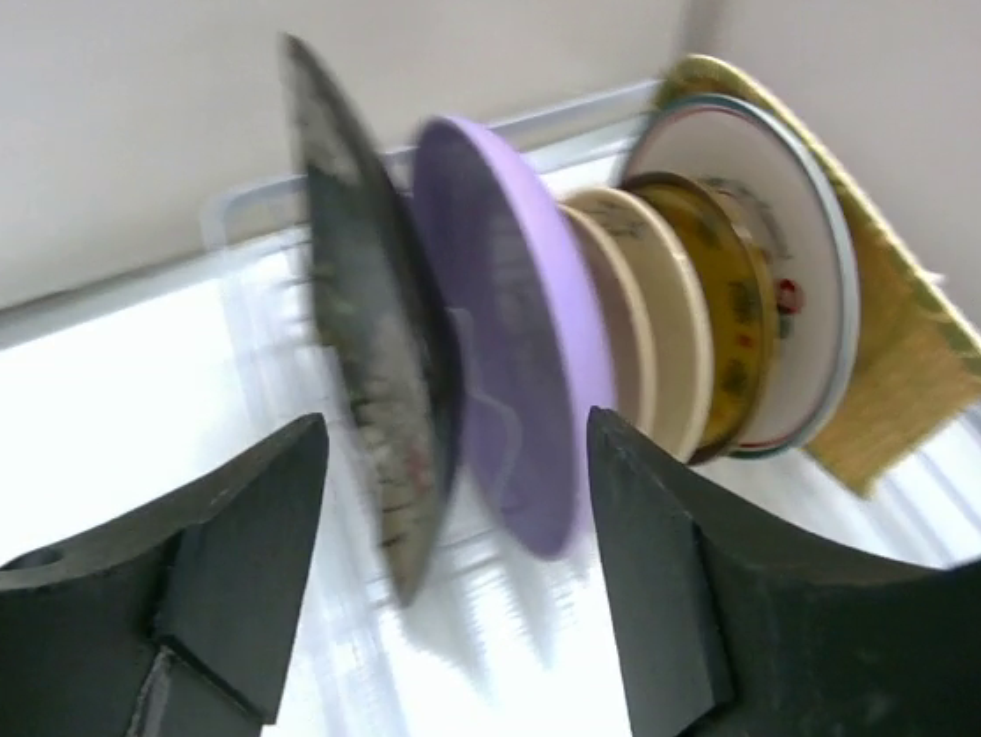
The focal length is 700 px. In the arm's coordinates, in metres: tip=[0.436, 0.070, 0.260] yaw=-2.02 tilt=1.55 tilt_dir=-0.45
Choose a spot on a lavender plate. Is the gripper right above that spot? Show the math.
Lavender plate: at (506, 260)
Going straight down, the gripper lands at: (501, 693)
Gap right in the picture ≈ 0.012 m
Gap up in the picture ≈ 0.113 m
Picture right, in the arm's axes = (cos(yaw), sin(yaw)) = (cos(-2.02), sin(-2.02)) = (-0.434, -0.901)
Picture up, in the arm's axes = (-sin(yaw), cos(yaw)) = (0.901, -0.434)
Move = gap right * picture right + gap up * picture up = 0.012 * (-0.434, -0.901) + 0.113 * (0.901, -0.434) = (0.097, -0.060) m
Target = tip + move = (0.436, 0.070) + (0.097, -0.060) = (0.533, 0.010) m
Length of the move = sqrt(0.097^2 + (-0.060)^2) = 0.114 m
Lined up (within 0.02 m)? 0.114 >= 0.02, so no
